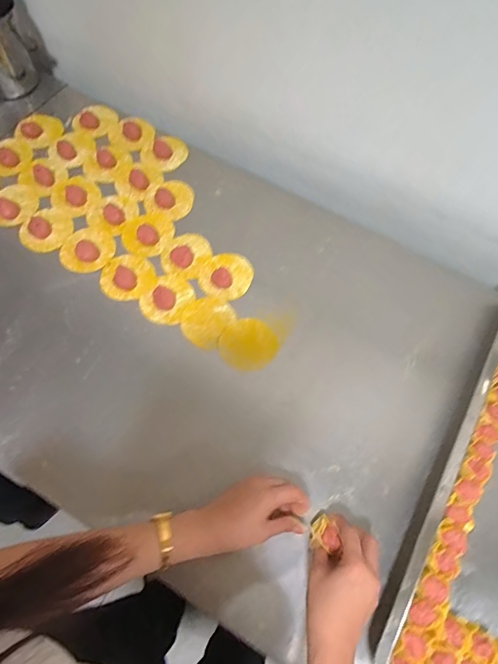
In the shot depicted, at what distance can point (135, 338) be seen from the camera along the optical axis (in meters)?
0.580

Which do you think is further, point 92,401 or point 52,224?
point 52,224

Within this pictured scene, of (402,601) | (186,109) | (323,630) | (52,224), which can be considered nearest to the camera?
(323,630)

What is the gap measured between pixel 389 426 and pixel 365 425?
36 millimetres

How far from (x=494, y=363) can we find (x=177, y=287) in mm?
471

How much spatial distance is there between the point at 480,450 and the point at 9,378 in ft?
2.101

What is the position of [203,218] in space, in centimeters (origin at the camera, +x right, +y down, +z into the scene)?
(-7.8, -19.6, 67.7)

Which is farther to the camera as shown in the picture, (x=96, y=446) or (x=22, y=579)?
(x=96, y=446)

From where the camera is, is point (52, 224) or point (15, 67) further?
point (15, 67)

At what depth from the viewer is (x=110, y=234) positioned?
65.1cm

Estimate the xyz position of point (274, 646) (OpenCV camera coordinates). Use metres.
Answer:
(0.029, 0.350, 0.437)

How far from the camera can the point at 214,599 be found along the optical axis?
0.460 meters

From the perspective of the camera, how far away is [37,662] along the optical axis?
0.654 feet

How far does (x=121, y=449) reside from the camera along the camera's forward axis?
0.521m

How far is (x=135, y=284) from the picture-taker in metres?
0.613

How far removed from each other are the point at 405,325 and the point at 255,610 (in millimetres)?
433

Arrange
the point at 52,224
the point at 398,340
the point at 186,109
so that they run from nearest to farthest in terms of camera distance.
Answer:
the point at 398,340, the point at 52,224, the point at 186,109

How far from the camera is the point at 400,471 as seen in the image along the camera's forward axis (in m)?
0.519

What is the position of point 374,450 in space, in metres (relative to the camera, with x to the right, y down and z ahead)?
(0.168, 0.159, 0.526)

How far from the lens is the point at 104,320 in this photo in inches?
23.23

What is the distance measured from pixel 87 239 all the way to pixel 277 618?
60.1cm

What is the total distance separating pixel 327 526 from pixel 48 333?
1.512ft

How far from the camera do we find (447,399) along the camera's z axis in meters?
0.571
